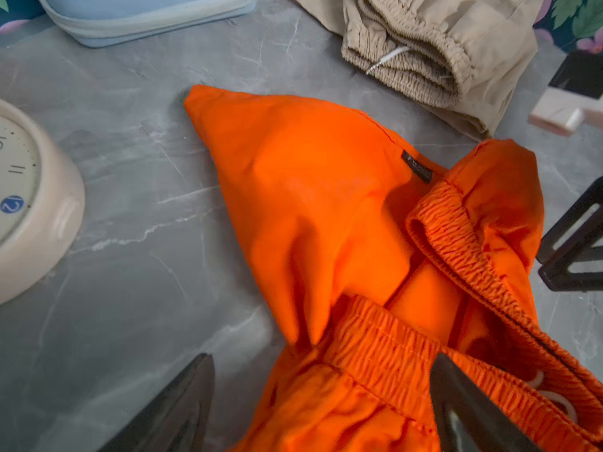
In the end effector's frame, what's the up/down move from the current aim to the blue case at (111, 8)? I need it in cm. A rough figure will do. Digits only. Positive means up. 13
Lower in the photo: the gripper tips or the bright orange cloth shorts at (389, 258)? The gripper tips
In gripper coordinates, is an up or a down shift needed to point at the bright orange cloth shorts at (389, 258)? down
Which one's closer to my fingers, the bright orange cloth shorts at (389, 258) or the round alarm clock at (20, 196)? bright orange cloth shorts
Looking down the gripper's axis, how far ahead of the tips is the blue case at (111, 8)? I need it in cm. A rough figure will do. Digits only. 20
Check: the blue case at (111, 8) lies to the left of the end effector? Yes
